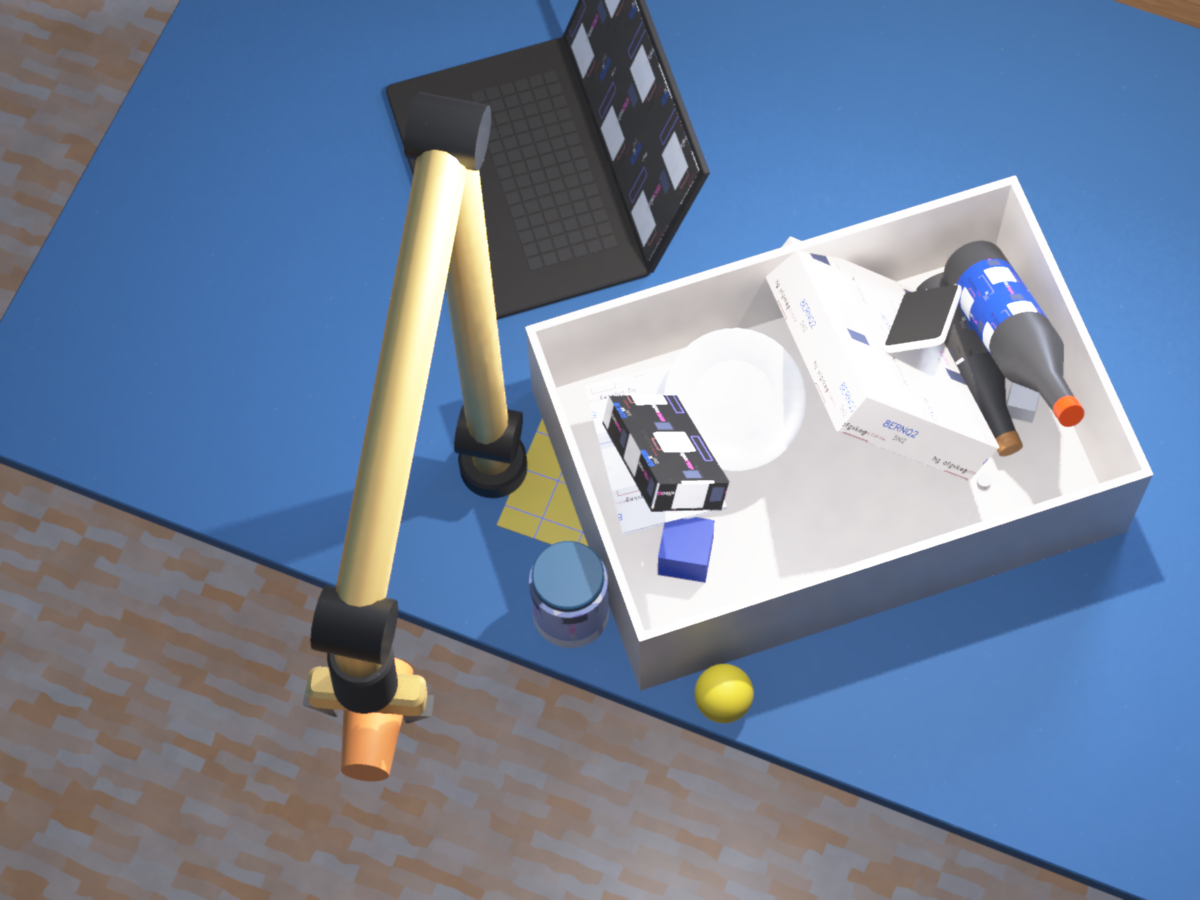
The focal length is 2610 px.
Question: What's the depth to the spot at pixel <575, 14>? Round it.
Answer: 3.3 m

Question: Quick one: depth of the ball at <724, 693>? Round it.
Answer: 2.9 m

Question: Quick one: depth of the laptop at <576, 155>? Round it.
Answer: 3.2 m

